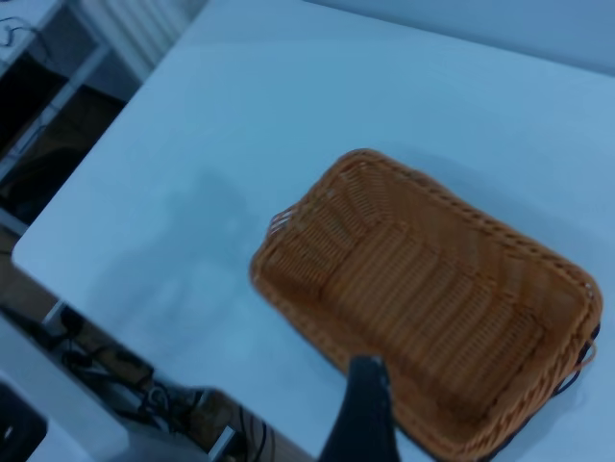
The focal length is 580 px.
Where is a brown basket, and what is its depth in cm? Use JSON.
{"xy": [381, 265], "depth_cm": 66.8}
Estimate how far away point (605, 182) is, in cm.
66.6
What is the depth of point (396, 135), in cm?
78.9
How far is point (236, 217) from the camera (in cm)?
81.5
